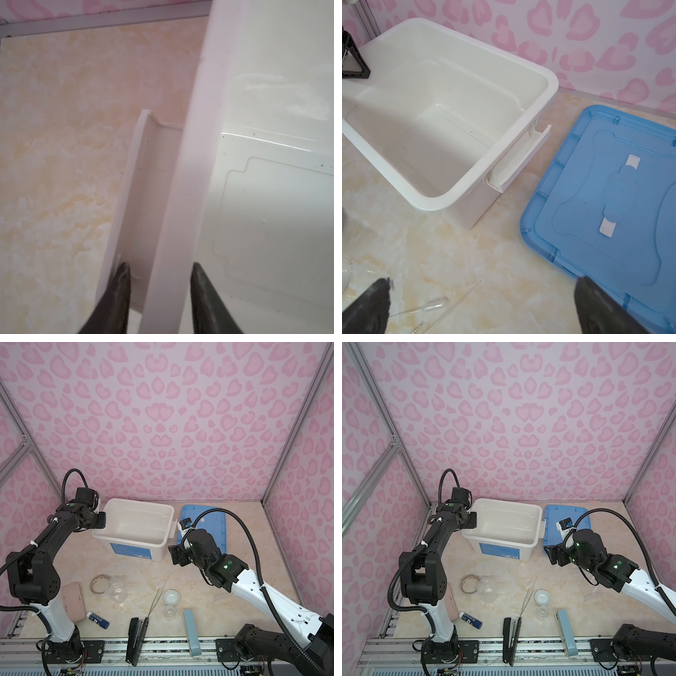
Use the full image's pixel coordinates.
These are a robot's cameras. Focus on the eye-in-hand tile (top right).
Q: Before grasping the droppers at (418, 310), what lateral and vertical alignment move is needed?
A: 3.6 in left, then 8.6 in down
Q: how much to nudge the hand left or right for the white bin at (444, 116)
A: 3.1 in left
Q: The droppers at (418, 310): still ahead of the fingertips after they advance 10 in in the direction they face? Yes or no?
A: no
